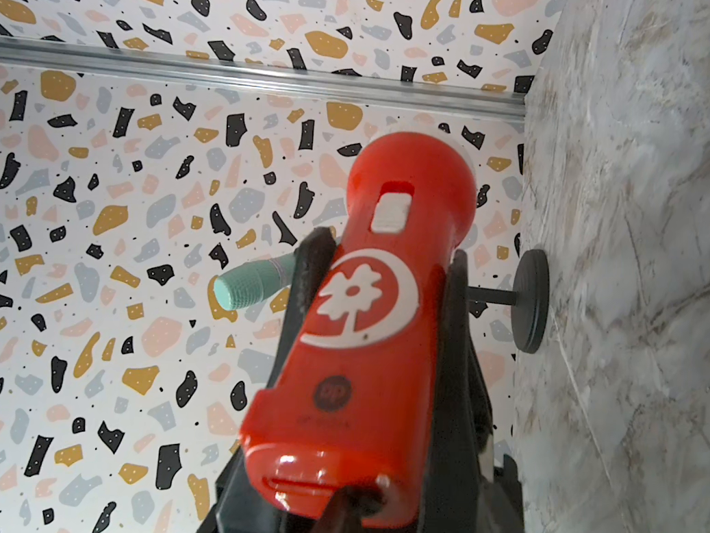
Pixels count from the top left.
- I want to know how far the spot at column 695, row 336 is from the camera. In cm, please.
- 21.3 cm
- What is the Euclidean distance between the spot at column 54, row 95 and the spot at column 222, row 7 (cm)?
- 38.1 cm
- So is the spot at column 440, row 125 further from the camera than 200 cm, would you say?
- no
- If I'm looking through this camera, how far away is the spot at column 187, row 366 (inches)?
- 29.8 in
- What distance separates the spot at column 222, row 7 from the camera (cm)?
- 69.6 cm
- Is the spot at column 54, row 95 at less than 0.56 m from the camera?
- no
